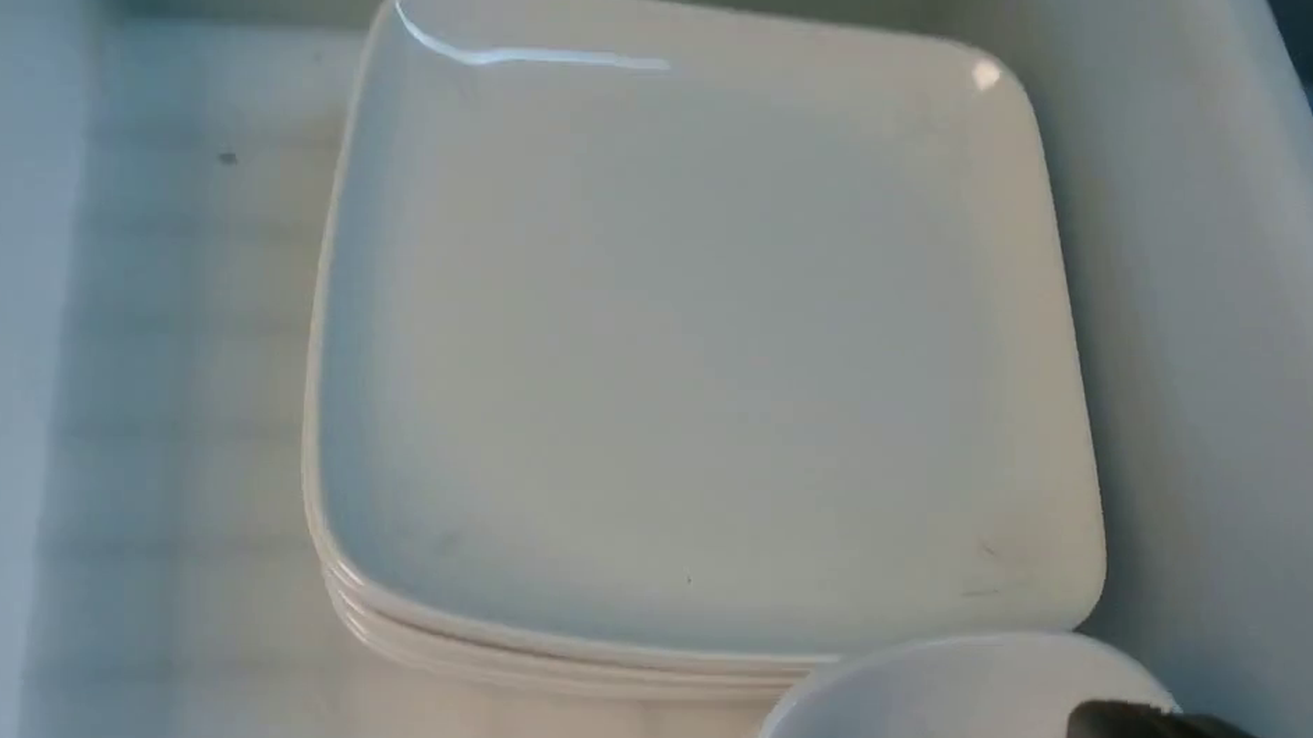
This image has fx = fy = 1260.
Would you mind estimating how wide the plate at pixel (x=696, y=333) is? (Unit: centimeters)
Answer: Approximately 24.3cm.
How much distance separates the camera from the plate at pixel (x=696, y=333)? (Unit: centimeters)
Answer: It's roughly 39.8cm from the lens.
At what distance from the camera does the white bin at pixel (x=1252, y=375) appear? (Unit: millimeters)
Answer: Its depth is about 370mm.
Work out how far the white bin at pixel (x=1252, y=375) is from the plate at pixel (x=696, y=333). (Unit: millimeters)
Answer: Roughly 166mm in a straight line.
